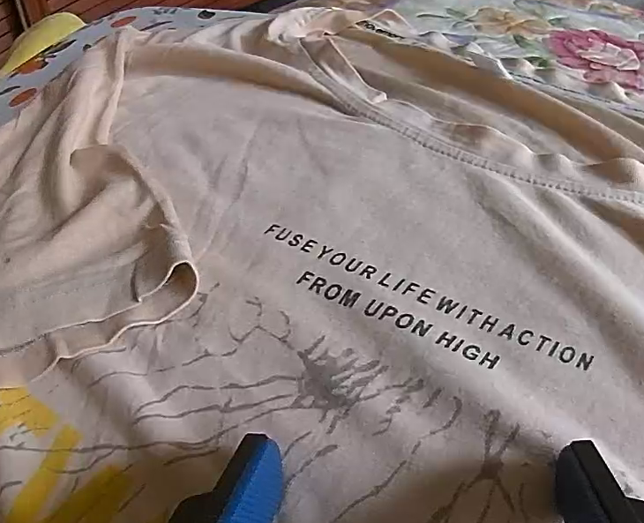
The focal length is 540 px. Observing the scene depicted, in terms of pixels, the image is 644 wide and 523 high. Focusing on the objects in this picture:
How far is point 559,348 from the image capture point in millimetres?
138

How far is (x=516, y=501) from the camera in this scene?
11.1 centimetres

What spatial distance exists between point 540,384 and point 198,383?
90 mm

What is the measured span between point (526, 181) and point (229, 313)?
0.113 m

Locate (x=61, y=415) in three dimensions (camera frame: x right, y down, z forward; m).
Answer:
(-0.076, 0.041, 0.140)

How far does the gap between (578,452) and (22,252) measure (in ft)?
0.650

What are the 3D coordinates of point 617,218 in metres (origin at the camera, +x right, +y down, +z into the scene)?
(0.101, -0.017, 0.170)

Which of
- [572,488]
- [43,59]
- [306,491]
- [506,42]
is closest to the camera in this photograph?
[572,488]

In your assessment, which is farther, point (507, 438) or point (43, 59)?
point (43, 59)

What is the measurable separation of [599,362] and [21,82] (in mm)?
366

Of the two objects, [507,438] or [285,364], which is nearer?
[507,438]

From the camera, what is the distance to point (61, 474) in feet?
0.418

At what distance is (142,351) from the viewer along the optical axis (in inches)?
6.03

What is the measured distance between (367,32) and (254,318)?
191 millimetres

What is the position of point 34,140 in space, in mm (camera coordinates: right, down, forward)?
(-142, -61, 240)

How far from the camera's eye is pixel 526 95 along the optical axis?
225 millimetres

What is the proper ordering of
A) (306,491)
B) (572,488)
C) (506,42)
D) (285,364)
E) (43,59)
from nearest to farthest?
(572,488), (306,491), (285,364), (43,59), (506,42)

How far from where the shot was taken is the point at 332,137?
0.713ft

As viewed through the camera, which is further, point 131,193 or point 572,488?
point 131,193

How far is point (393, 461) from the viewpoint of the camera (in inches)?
4.80

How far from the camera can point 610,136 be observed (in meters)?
0.202

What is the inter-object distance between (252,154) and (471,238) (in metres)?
0.094

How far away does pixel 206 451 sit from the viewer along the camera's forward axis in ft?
0.425
